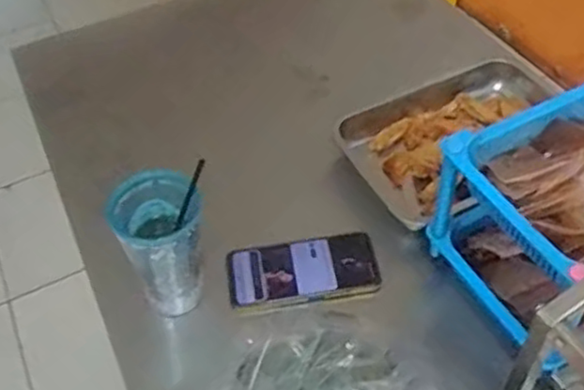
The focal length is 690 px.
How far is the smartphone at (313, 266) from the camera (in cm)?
78.8
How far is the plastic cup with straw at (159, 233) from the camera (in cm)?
72.6
